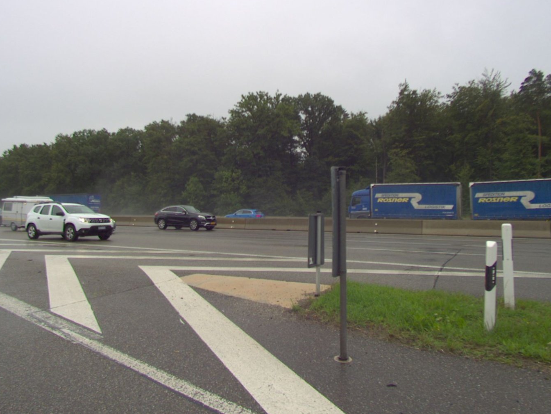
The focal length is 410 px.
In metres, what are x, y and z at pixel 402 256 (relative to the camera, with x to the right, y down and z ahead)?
(3.40, 1.29, 11.25)

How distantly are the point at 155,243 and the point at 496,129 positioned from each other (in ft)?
257

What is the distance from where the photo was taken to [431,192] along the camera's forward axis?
37932 millimetres

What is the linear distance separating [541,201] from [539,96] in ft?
188

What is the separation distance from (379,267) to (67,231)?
43.2 ft

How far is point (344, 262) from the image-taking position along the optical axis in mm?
9596

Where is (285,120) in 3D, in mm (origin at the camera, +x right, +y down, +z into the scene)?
(1816, -15714, 76382)

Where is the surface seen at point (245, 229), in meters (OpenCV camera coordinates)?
(-2.22, 1.61, 29.44)

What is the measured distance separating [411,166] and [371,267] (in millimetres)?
69218

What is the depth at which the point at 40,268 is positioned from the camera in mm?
8676

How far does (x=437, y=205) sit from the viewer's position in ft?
124

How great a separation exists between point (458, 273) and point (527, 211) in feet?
104

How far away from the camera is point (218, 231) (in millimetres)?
30838

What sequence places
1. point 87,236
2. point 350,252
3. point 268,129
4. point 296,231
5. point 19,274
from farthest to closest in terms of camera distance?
point 268,129 > point 296,231 > point 87,236 > point 350,252 > point 19,274

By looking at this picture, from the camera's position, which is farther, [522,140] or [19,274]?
[522,140]

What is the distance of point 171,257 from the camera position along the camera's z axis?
10767mm

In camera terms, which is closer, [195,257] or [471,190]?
[195,257]

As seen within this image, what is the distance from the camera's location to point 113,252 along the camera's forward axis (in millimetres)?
11915

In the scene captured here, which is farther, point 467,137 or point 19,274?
point 467,137

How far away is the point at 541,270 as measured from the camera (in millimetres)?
8485

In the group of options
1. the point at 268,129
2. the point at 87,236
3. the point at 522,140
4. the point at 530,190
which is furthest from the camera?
the point at 268,129

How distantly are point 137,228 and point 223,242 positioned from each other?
2018 centimetres

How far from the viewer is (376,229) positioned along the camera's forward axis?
82.6 ft
